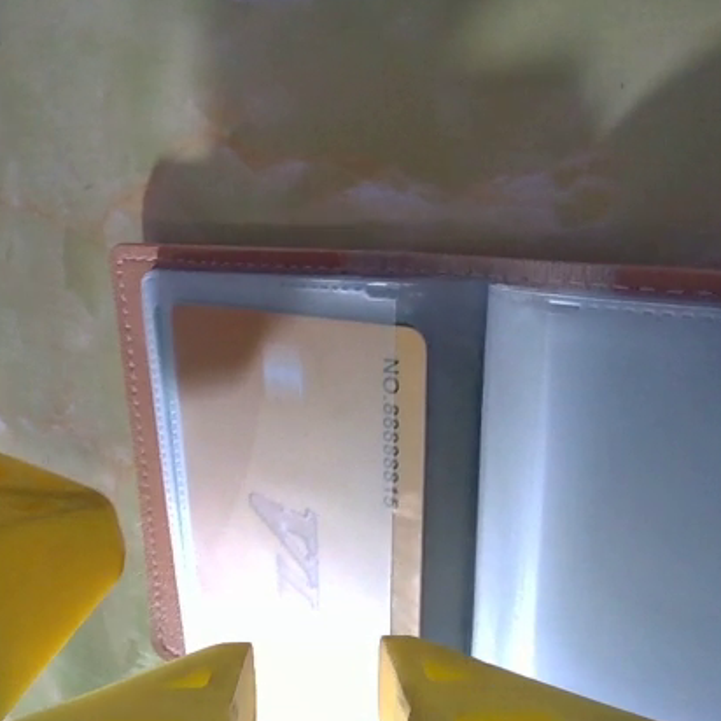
### If the card holder at (650, 492) were pushed directly toward the centre of the photo, which way would it move in the image, left or right?
left

### After a vertical flip (top swapped with bottom), which half of the image would the part of the card holder at (650, 492) be in, right or left?
right

